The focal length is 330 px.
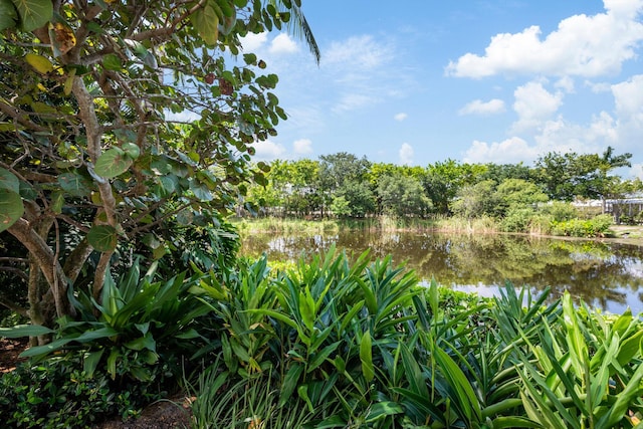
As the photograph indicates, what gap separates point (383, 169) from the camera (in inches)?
771

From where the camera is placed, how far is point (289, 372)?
131 centimetres

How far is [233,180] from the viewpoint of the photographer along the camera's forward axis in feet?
4.86

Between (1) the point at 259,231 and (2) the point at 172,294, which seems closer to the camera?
(2) the point at 172,294

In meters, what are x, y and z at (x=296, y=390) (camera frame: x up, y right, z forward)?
(-0.76, -0.11, 1.41)

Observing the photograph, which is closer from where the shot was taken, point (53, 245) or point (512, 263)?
point (53, 245)

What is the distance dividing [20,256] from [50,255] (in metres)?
0.95

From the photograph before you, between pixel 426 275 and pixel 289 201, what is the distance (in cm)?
1179

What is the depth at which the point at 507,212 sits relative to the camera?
15.8m

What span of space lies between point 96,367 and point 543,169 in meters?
23.5

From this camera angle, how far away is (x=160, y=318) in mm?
1582

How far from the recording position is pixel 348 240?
40.6 feet

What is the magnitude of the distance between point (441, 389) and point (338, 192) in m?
16.8

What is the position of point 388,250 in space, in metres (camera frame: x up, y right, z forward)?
(-1.12, 2.07, 10.09)

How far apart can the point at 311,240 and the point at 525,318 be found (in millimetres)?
11070

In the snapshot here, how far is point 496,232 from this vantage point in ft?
50.2

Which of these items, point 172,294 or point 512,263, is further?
point 512,263

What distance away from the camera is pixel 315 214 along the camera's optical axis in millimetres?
19125

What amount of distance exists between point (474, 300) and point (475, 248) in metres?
8.82

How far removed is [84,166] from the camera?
102 cm

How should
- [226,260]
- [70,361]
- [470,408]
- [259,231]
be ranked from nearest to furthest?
[470,408] → [70,361] → [226,260] → [259,231]

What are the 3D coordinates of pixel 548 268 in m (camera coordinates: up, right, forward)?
(-1.25, 5.23, 7.52)

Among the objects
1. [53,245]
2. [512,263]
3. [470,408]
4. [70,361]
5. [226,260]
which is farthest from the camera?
[512,263]
